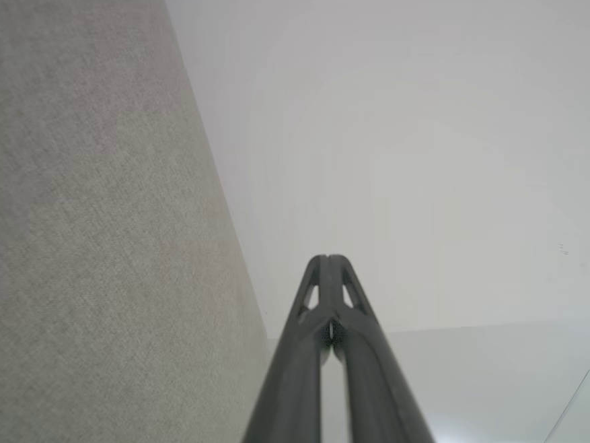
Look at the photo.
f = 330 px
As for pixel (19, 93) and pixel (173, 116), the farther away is pixel (173, 116).
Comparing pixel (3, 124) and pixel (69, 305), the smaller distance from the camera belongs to pixel (3, 124).
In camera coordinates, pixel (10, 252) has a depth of 158 mm.
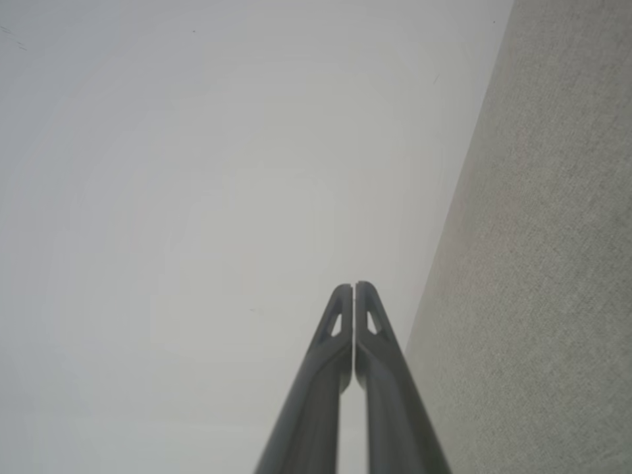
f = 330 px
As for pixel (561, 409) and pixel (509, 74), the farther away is pixel (509, 74).
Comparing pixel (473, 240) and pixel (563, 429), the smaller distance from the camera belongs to pixel (563, 429).
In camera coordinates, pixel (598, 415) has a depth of 143 mm.
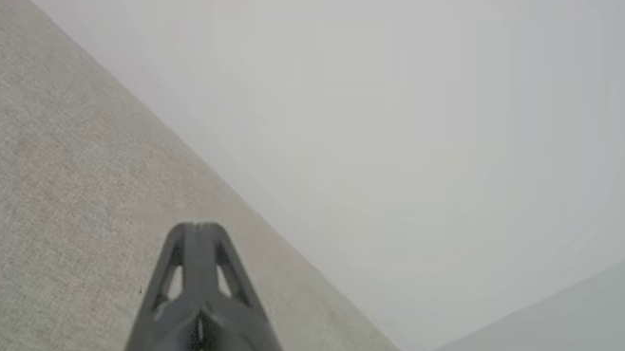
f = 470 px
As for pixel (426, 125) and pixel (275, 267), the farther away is pixel (426, 125).
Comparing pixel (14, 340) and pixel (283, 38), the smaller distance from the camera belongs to pixel (14, 340).
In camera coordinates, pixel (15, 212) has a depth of 211 mm.
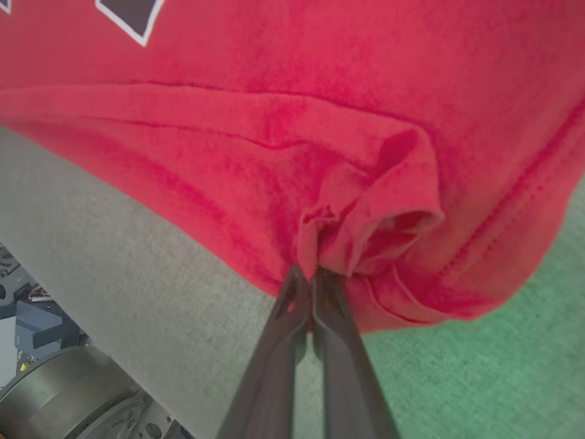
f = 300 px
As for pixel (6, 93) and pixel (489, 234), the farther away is pixel (6, 93).
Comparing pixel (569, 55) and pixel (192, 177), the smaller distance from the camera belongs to pixel (569, 55).
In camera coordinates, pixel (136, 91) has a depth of 120 mm.
